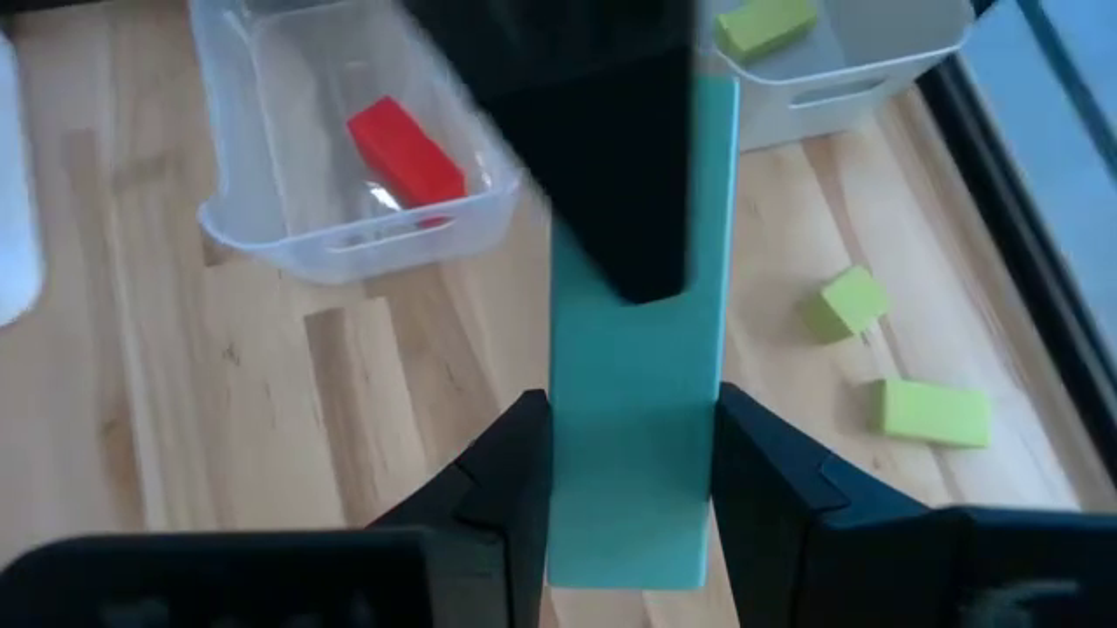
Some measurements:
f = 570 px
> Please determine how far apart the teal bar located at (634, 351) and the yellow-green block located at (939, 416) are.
About 0.288 metres
